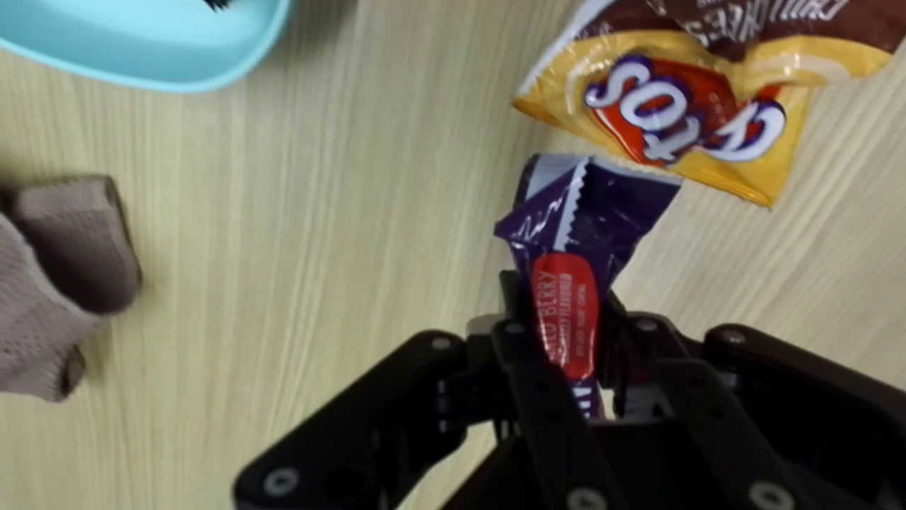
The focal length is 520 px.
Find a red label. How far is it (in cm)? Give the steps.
Pixel: (564, 304)
Opposite edges: (557, 253), (580, 380)
Size in the image = √((580 - 557)² + (380 - 253)²) = 129 px
Real size ≈ 3.5 cm
Depth = focal length · real size / size in the image = 520 · 3.5 / 129 = 14.1 cm
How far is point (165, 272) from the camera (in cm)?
32.5
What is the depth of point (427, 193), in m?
0.267
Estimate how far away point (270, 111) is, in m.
0.264
